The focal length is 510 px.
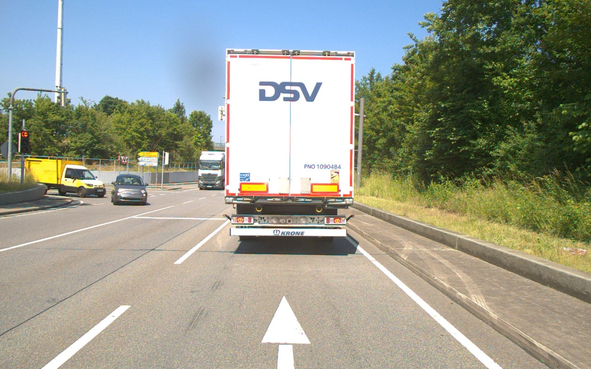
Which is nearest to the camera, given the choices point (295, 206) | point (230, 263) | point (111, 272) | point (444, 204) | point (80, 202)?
point (111, 272)

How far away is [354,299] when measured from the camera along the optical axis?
6545 millimetres

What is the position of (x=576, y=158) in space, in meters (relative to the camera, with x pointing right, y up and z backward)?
(7.08, 0.63, -12.81)

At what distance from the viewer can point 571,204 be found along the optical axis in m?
9.45

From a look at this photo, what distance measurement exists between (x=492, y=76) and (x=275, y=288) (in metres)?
14.6

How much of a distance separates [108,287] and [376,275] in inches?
159

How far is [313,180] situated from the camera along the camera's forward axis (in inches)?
408

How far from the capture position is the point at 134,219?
18106 mm

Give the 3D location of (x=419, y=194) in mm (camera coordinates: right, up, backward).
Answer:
(4973, -389, -20402)

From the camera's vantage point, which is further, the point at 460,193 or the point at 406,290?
the point at 460,193

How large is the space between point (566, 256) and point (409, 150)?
19052 millimetres

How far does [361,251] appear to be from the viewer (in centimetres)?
1085

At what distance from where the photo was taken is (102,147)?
60.7m

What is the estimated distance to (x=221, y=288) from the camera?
7.12 meters

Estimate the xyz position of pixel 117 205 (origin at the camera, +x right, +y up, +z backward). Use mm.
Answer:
(-9148, -1016, -26302)

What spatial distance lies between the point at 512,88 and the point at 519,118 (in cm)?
97

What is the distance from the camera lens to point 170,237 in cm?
1295

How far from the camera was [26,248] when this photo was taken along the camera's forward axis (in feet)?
35.0

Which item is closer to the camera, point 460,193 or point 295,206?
point 295,206

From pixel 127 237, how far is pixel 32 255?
3327 mm

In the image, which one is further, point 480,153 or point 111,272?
point 480,153

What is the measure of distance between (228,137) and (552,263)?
19.7ft

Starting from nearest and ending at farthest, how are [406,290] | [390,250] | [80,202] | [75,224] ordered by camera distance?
[406,290] → [390,250] → [75,224] → [80,202]
